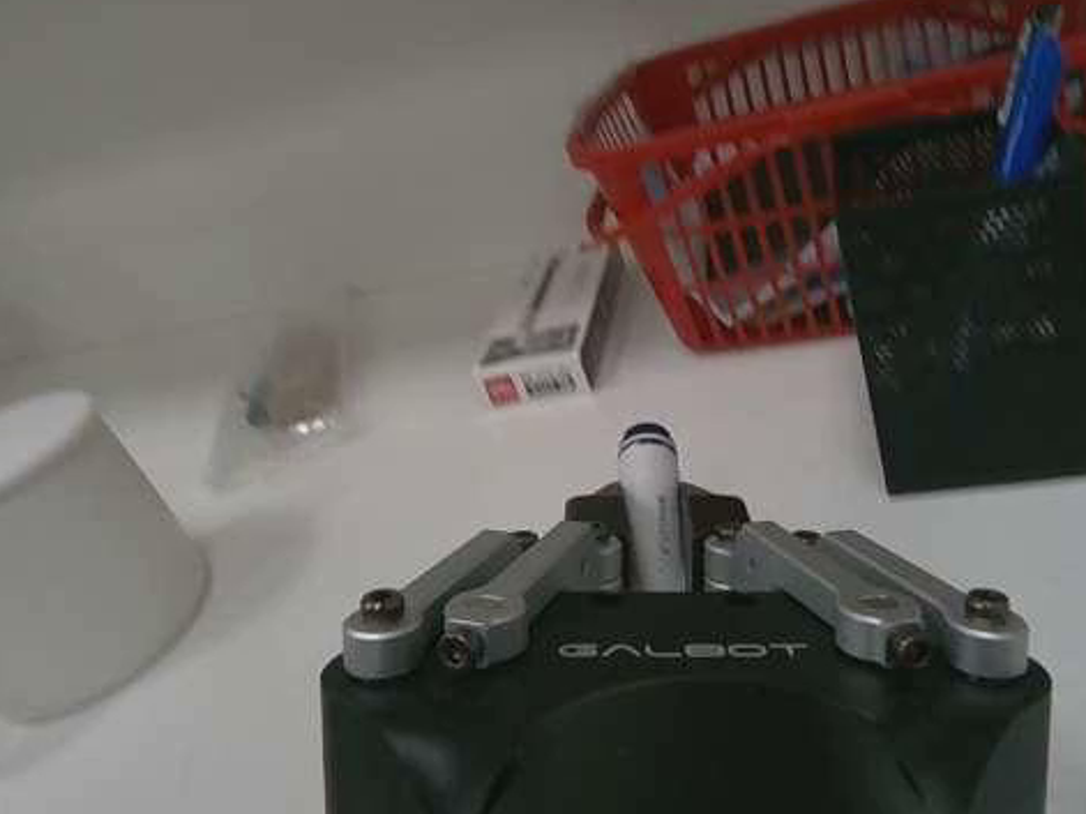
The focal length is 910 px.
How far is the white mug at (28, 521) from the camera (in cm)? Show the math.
Real size ~ 12.2 cm
Edges: (15, 404), (51, 716)
Size in the image = sqrt((51 - 15)**2 + (716 - 404)**2) = 314 px
Depth = focal length * real size / size in the image = 910 * 12.2 / 314 = 35.4 cm
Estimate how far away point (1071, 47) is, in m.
0.319
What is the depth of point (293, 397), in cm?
50.1
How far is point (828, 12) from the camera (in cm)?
49.3
